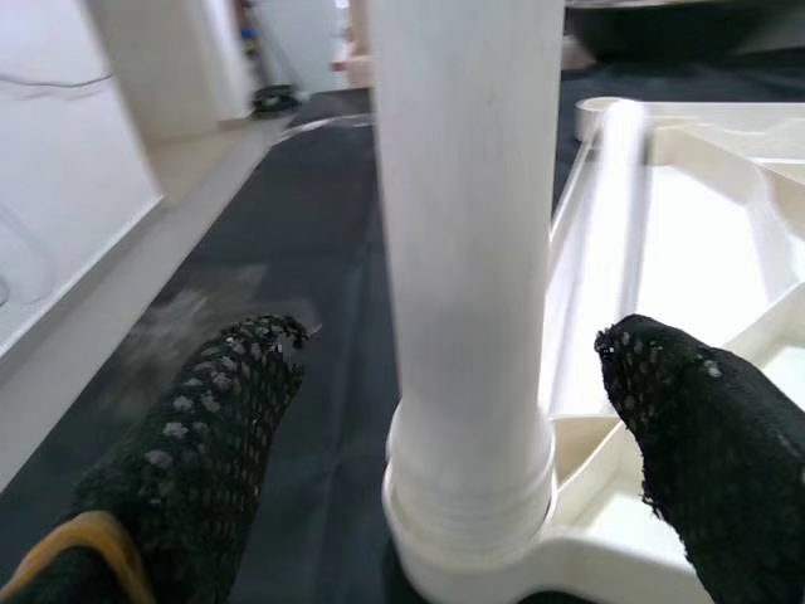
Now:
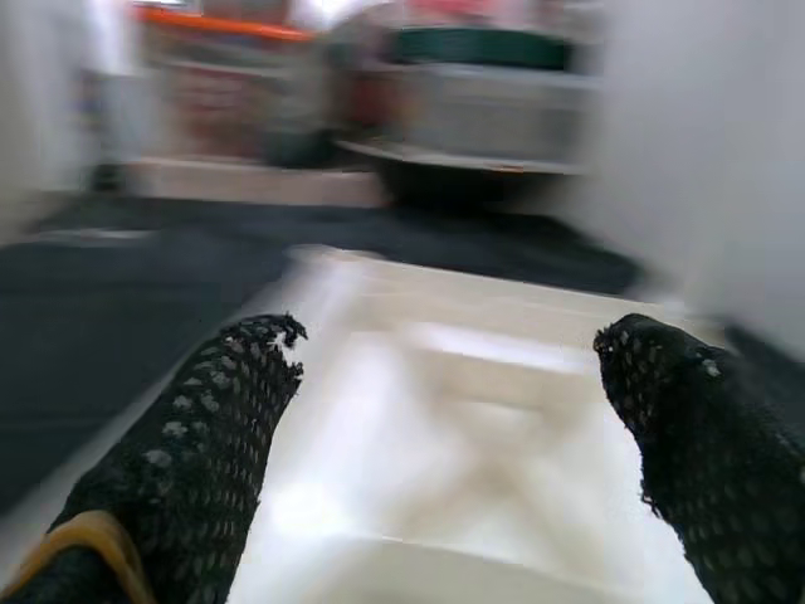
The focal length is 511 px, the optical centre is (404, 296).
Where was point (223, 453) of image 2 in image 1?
on the gripper
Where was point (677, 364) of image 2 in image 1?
on the gripper
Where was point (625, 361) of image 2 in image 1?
on the gripper
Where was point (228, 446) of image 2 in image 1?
on the gripper
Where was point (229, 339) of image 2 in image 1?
on the gripper
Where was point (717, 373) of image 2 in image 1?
on the gripper
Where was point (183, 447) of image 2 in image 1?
on the gripper
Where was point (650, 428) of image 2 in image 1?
on the gripper
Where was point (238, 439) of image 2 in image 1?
on the gripper
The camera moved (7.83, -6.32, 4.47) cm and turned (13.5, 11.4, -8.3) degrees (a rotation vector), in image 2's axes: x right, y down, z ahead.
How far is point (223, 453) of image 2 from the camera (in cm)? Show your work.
Match in image 1: it moves with the camera, so can't triangulate
Depth by eye ≈ 6.7 cm
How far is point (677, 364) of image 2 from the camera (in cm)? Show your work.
Match in image 1: it moves with the camera, so can't triangulate
Depth by eye ≈ 7.9 cm
